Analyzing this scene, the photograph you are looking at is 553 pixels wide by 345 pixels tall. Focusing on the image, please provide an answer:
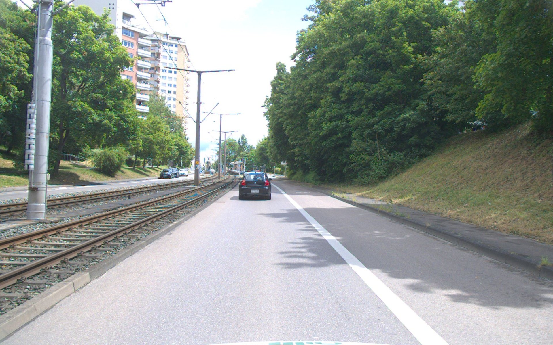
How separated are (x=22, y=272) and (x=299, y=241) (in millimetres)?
5619

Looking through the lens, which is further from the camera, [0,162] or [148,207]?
[0,162]

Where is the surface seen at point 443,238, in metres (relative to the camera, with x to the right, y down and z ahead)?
(3.83, 1.54, 10.97)

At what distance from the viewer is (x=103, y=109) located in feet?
130

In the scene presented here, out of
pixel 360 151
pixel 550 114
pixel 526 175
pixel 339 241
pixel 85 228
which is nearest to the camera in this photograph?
pixel 339 241

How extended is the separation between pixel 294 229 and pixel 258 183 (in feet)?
36.5

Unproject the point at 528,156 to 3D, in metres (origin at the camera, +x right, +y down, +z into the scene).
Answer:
(9.60, -0.50, 18.00)

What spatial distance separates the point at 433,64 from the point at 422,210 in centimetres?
1490

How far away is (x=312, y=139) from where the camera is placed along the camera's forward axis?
41.7 meters

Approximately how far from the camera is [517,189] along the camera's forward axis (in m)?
15.0

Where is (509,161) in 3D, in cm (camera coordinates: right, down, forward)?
(913, -31, 1859)

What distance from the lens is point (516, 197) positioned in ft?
46.1

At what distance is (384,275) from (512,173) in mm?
11977

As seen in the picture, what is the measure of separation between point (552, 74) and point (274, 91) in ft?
138

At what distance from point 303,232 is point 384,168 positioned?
2010cm

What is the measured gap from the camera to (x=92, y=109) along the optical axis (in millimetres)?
37410

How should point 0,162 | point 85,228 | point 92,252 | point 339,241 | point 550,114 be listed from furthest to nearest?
point 0,162 > point 550,114 > point 85,228 > point 339,241 > point 92,252

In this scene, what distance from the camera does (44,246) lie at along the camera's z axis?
9258 millimetres

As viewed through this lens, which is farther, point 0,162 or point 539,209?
point 0,162

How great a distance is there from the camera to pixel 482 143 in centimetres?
2542

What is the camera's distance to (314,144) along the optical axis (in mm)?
39715

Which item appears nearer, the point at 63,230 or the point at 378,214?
the point at 63,230

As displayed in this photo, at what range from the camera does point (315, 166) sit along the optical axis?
4872 centimetres
